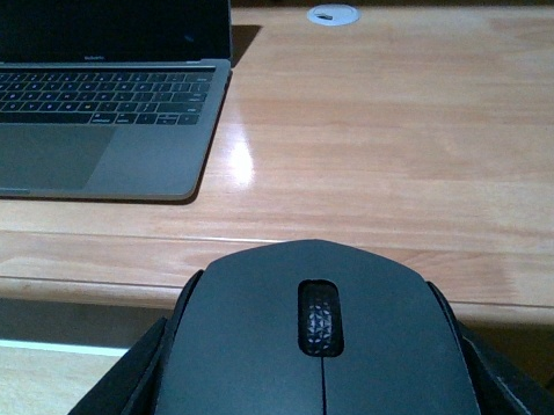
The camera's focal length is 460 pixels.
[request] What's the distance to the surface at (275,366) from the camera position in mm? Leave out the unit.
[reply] 77
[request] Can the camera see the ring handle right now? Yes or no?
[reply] No
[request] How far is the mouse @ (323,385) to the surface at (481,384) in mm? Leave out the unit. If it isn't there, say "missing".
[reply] 29
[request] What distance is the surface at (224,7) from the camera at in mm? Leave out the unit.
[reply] 462
